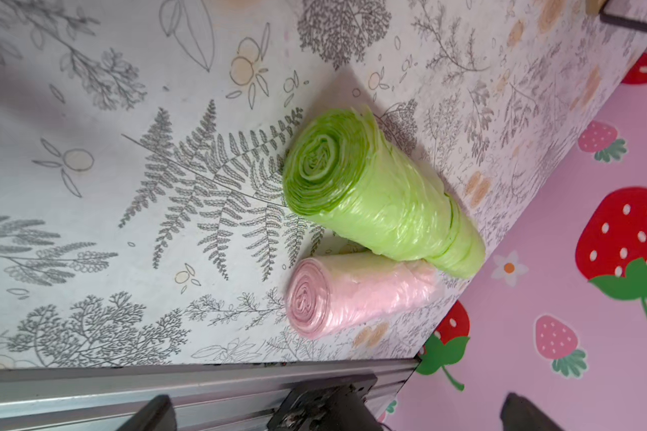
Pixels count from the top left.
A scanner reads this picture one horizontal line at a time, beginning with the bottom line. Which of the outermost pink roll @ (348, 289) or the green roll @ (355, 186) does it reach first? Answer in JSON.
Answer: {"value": "the outermost pink roll"}
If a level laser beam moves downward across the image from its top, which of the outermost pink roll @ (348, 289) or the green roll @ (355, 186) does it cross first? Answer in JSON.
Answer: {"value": "the green roll"}
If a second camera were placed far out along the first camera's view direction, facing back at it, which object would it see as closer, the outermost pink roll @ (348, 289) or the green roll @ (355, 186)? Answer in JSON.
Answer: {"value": "the outermost pink roll"}
